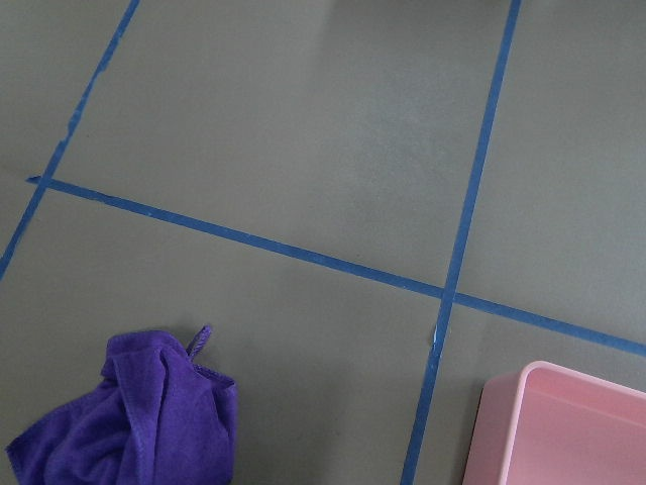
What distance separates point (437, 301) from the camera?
Roughly 41.5 centimeters.
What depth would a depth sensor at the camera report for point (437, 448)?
Roughly 38.2 centimeters.
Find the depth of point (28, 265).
Roughly 43.1 centimeters.
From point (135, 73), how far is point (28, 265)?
Roughly 21.9 centimeters.
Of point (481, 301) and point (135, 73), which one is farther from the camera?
Point (135, 73).
